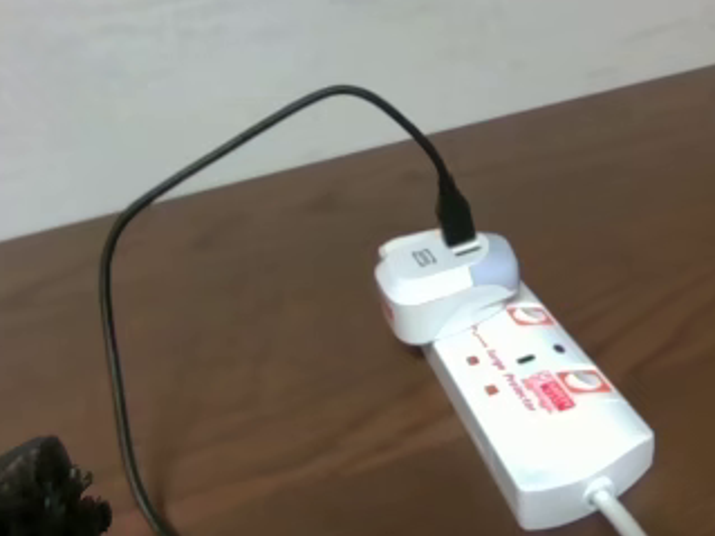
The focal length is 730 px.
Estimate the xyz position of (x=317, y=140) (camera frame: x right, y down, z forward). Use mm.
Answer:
(-32, -109, 620)

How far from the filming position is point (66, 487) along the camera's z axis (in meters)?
0.097

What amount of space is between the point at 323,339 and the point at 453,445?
0.114 metres

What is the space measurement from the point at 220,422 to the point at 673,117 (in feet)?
1.441

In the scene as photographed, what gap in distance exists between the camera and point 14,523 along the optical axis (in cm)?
8.6

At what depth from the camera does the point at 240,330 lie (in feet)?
1.428

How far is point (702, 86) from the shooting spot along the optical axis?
2.048 ft

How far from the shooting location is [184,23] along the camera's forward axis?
1.791 ft

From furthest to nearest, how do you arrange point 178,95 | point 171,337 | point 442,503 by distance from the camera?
point 178,95
point 171,337
point 442,503

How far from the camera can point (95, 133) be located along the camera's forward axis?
569 millimetres

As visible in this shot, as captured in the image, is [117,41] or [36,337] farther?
[117,41]

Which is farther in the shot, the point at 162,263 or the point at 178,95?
the point at 178,95

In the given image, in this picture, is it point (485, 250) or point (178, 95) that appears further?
point (178, 95)

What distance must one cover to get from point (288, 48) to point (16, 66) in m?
0.193

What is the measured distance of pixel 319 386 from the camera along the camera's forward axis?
0.377 meters

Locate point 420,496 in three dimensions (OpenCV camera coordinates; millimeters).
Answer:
(27, 94, 304)

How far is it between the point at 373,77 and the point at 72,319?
294mm

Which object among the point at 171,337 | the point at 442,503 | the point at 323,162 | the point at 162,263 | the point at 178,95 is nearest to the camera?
the point at 442,503

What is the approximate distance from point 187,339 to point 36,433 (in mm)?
91

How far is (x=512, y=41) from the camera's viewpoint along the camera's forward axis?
0.613m

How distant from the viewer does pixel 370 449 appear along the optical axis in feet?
1.091

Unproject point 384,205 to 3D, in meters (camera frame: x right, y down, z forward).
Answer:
(0.021, -0.047, 0.537)

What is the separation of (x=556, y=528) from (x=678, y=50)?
0.536m
